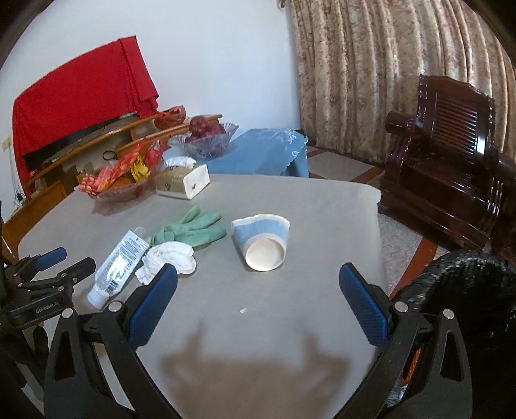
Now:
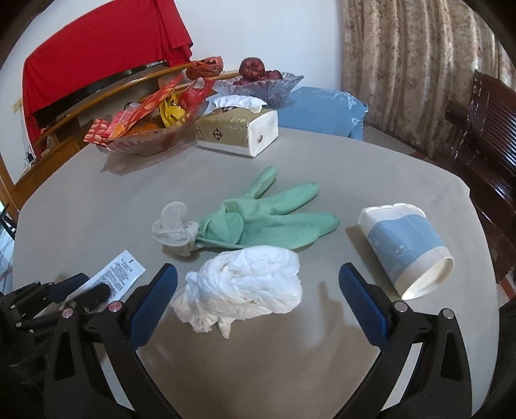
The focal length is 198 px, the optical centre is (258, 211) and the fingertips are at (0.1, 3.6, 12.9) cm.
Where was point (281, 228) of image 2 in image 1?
[191, 236]
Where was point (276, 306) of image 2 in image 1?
[178, 268]
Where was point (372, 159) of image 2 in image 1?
[271, 188]
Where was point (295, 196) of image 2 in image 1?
[204, 220]
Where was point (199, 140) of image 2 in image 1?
[157, 189]
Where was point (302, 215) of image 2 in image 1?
[204, 229]
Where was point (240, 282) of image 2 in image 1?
[161, 256]
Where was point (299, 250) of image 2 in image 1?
[200, 247]
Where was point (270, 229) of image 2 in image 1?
[186, 238]
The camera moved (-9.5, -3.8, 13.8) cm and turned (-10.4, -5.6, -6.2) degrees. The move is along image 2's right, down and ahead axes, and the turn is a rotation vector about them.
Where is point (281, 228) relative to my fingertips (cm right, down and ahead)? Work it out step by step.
In image 1: (191, 236)
Lens distortion: too large to triangulate
Depth ≈ 16.3 cm
Right of the camera = (x - centre x) · depth / focal length = (281 - 258) · 16.3 / 198 = 1.9 cm
Down from the camera = (y - centre y) · depth / focal length = (228 - 211) · 16.3 / 198 = 1.4 cm
From the fingertips = (right, down, depth) - fingertips = (1.9, 1.4, 16.3) - (0.1, 3.6, 12.9) = (1.8, -2.2, 3.4) cm
Is that point where the fingertips would close? no
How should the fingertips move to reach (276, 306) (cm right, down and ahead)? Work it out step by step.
In image 1: (178, 268)
Lens distortion: small
Corrected for the turn = (178, 268) rotated by (10.4, 5.6, 6.2) degrees = (198, 222)
Parallax in y = 222 - 306 = -84 px
Pixels from centre = 222 - 211 = 11 px
Depth = (focal length · move down - pixels from centre · move ahead) / parallax = (198 · (-3.8) - 11 · 13.8) / (-84) = (-752.4 - 151.8) / (-84) = -904.2 / (-84) = 10.8 cm
Right of the camera ≈ 1.0 cm
Down from the camera ≈ 5.6 cm
From the fingertips = (right, down, depth) - fingertips = (1.0, 5.6, 10.8) - (0.1, 3.6, 12.9) = (0.9, 2.0, -2.1) cm
Is that point where the fingertips would close? maybe
